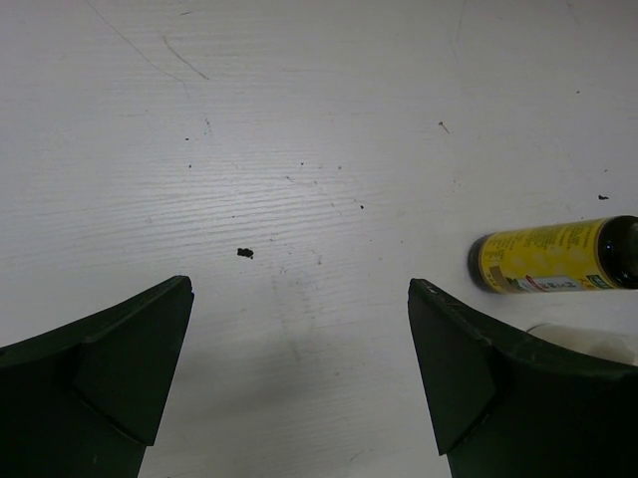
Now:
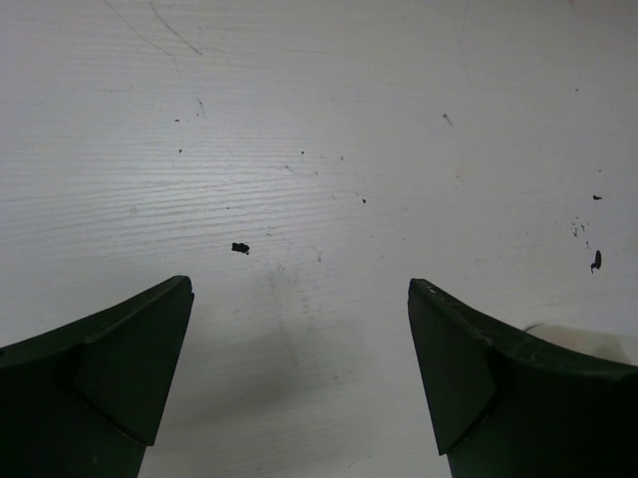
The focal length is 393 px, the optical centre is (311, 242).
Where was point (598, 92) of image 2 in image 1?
[601, 93]
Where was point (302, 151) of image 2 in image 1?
[302, 163]
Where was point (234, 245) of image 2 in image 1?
[239, 250]
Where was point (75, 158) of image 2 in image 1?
[98, 176]
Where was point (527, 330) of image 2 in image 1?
[530, 330]
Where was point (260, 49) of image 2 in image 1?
[262, 71]
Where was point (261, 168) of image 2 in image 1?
[264, 180]
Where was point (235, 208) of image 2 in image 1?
[240, 217]
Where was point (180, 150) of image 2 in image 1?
[190, 166]
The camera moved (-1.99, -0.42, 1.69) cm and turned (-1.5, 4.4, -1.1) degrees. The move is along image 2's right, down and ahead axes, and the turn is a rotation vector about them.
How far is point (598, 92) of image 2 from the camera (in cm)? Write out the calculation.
Same point in image 1: (601, 93)
Lens distortion: small
With the camera's turn undone = (601, 93) rotated by (1.5, -4.4, 1.1) degrees = (562, 94)
Shift in x = 562 − 598 = -36 px
Pixels from centre = 562 − 311 = 251 px
Depth = (focal length × move right − pixels from centre × move ahead) ÷ shift = (393 × (-1.99) − 251 × 1.69) ÷ (-36) = (-782.07 − 424.19) ÷ (-36) = -1206.26 ÷ (-36) = 33.5 cm
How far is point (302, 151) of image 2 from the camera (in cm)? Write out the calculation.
Same point in image 1: (302, 163)
Lens distortion: small
With the camera's turn undone = (302, 163) rotated by (1.5, -4.4, 1.1) degrees = (273, 151)
Shift in x = 273 − 302 = -29 px
Pixels from centre = 273 − 311 = -38 px
Depth = (focal length × move right − pixels from centre × move ahead) ÷ shift = (393 × (-1.99) − (-38) × 1.69) ÷ (-29) = (-782.07 − (-64.22)) ÷ (-29) = -717.85 ÷ (-29) = 24.8 cm
